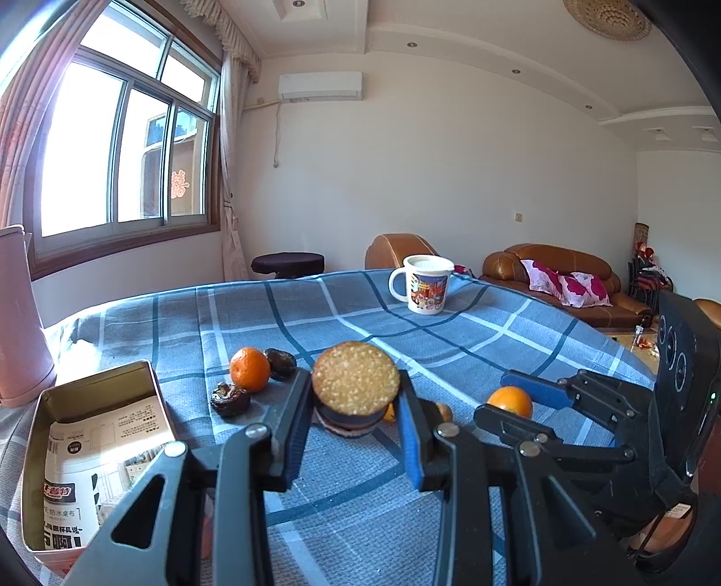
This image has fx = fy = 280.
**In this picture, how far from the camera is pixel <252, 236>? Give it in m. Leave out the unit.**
2.48

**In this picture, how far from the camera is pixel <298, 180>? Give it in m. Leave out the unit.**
2.34

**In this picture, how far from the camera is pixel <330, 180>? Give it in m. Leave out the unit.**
2.34

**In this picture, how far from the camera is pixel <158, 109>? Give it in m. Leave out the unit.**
1.11

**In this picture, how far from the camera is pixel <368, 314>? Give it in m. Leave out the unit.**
0.51

